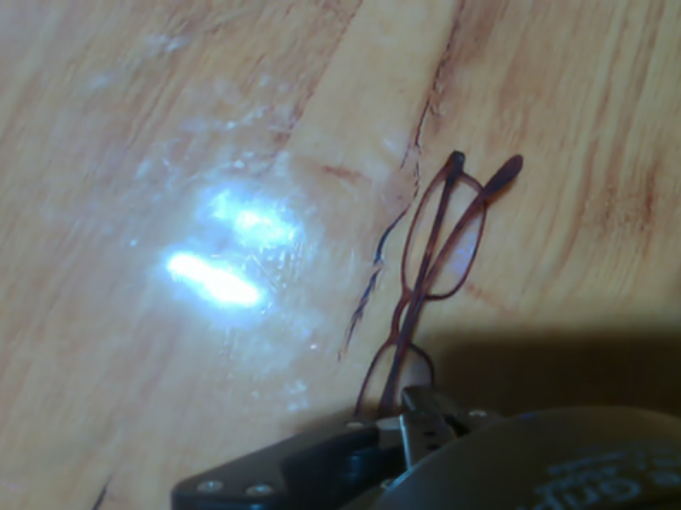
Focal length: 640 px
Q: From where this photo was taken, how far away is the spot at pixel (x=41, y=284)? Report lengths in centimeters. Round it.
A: 25
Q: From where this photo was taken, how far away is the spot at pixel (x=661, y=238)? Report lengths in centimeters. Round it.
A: 26
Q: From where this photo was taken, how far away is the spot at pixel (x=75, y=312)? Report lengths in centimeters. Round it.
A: 25
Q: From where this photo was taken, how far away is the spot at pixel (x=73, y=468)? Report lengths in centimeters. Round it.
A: 24
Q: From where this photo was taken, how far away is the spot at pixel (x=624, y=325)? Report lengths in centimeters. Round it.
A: 25
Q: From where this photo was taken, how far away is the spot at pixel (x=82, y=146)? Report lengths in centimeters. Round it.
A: 25
